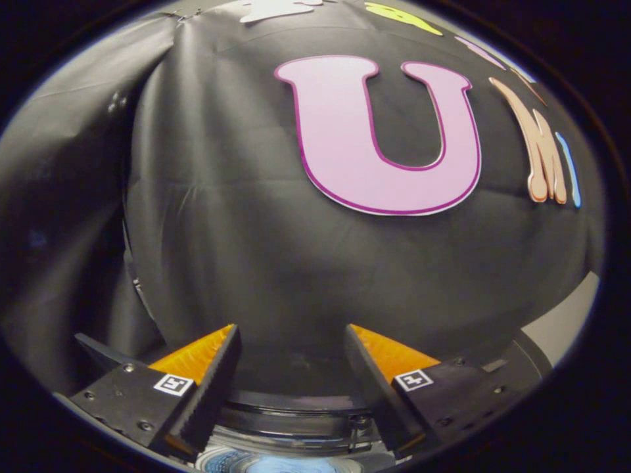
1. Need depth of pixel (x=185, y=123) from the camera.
I'd say 0.228 m.
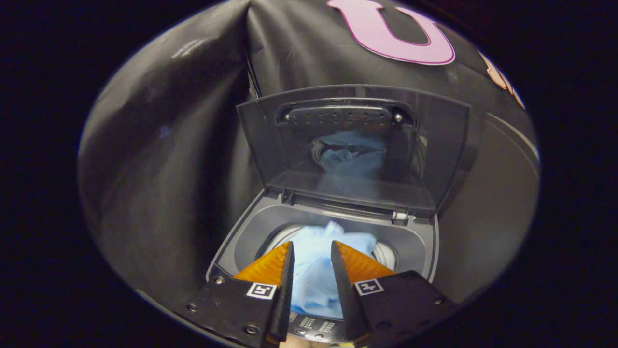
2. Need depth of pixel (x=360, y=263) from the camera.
I'd say 0.097 m.
